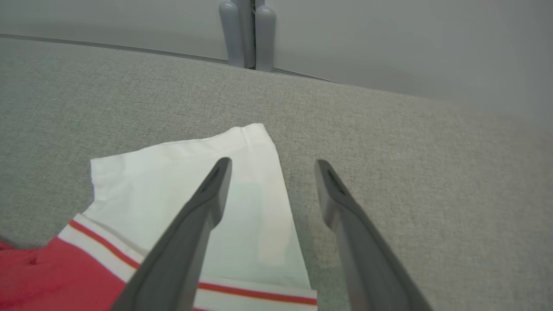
<question>What's the z-distance of the post at [246, 34] from the camera?
Options: 3308 millimetres | 1708 millimetres | 456 millimetres | 882 millimetres</question>
<answer>456 millimetres</answer>
<question>Report the depth value at the surface at [112, 20].
Options: 886 millimetres | 453 millimetres</question>
<answer>453 millimetres</answer>
<question>Depth reading at the surface at [133, 220]?
Options: 201 millimetres | 296 millimetres | 136 millimetres | 92 millimetres</question>
<answer>136 millimetres</answer>
<question>Distance of the surface at [469, 172] from the lens?
Options: 168 millimetres | 309 millimetres</question>
<answer>168 millimetres</answer>
